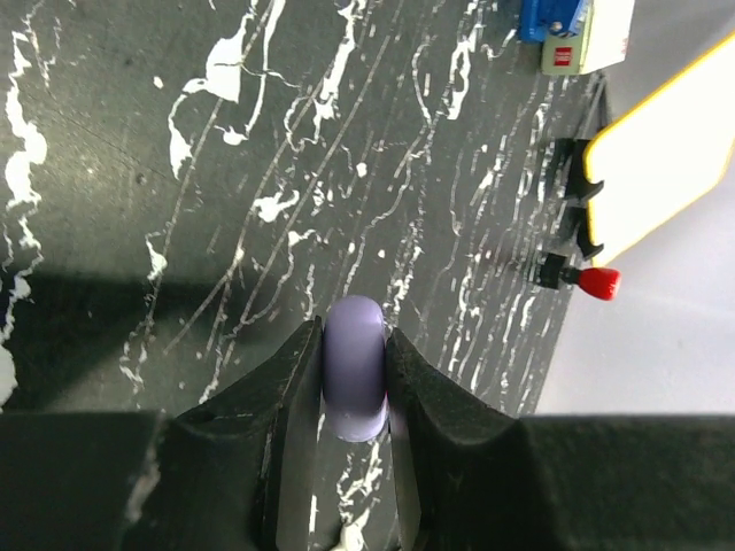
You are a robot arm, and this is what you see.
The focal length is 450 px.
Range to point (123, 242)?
12.6 centimetres.
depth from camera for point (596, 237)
57.4 centimetres.
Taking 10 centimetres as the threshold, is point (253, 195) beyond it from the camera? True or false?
True.
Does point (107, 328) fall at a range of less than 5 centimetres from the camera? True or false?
False.
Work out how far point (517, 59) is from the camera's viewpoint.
31.2 centimetres.
